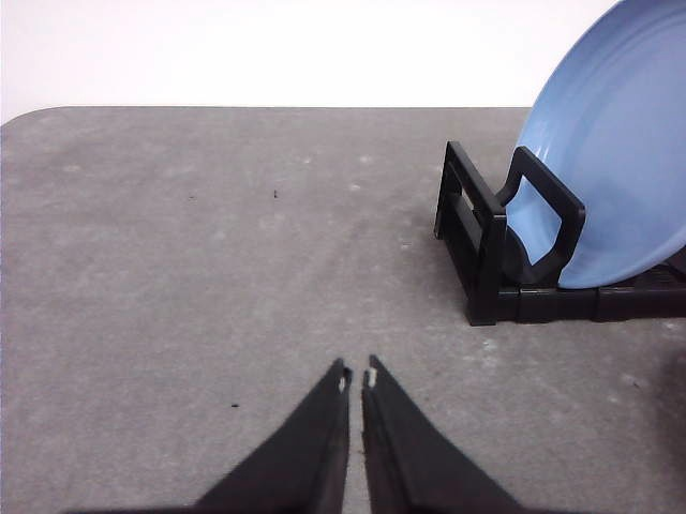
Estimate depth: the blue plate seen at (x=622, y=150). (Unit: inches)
13.0 inches

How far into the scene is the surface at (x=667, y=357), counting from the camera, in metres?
0.291 metres

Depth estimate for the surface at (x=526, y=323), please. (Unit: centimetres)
31.4 centimetres

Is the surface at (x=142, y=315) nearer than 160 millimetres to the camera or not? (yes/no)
No

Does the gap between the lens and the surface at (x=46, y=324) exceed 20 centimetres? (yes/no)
Yes

